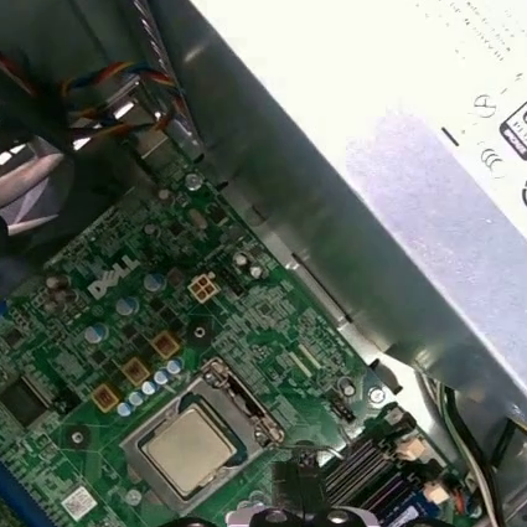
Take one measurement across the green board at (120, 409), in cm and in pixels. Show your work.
Physical span ≈ 15.9 cm
Opposite edges: (25, 486), (290, 274)
Span in pixels = √((290 − 25)² + (486 − 274)²) = 339 px
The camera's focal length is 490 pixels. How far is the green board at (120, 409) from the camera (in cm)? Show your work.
Distance from the camera = focal length × physical span ÷ span in pixels = 490 × 15.9 ÷ 339 = 23.0 cm
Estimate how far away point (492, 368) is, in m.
0.097
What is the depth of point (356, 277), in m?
0.150
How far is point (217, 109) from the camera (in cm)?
14.3
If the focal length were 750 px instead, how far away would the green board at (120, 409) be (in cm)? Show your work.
Distance from the camera = focal length × physical span ÷ span in pixels = 750 × 15.9 ÷ 339 = 35.2 cm
